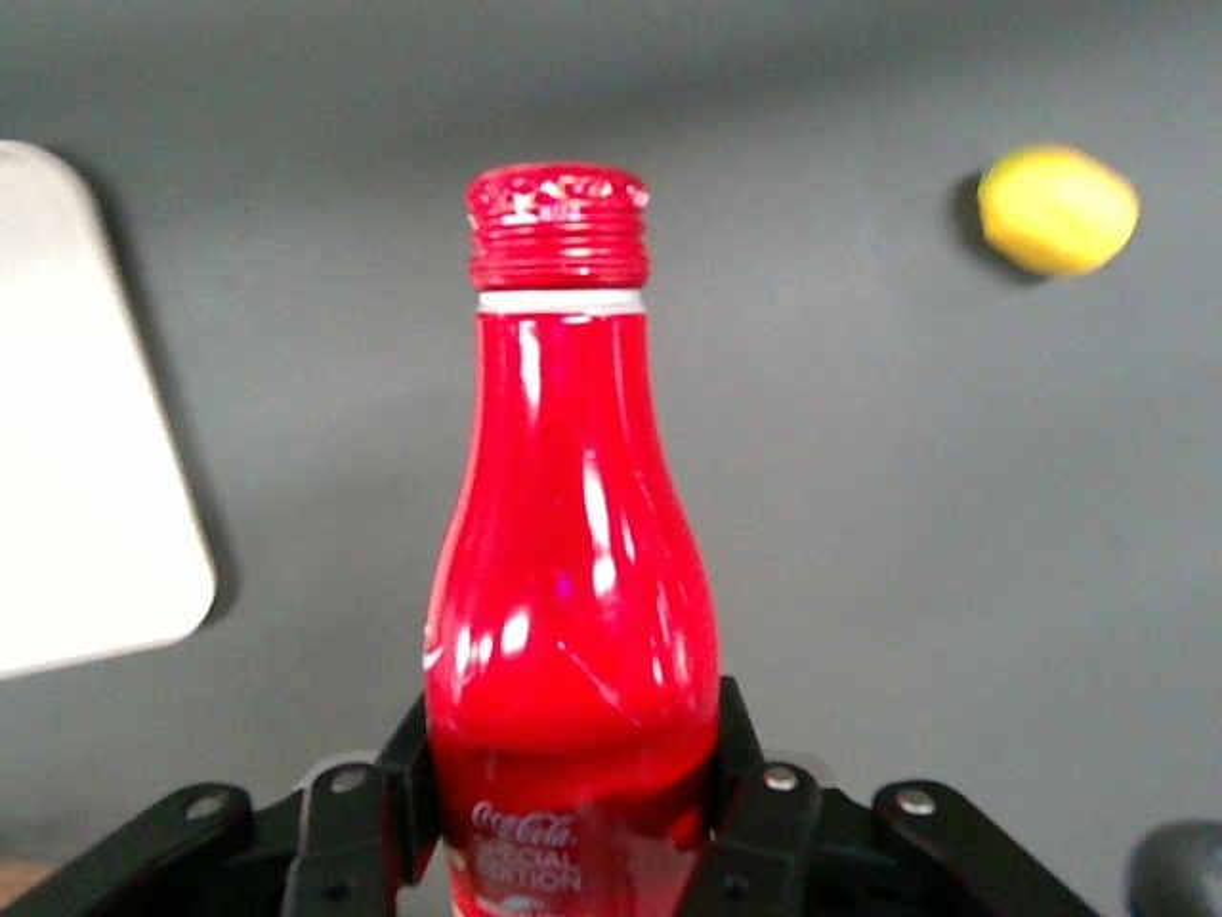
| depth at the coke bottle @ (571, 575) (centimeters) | 12.0 |
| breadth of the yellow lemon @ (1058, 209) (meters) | 0.080 |
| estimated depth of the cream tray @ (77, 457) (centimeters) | 39.7 |
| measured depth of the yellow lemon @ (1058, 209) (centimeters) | 36.9 |
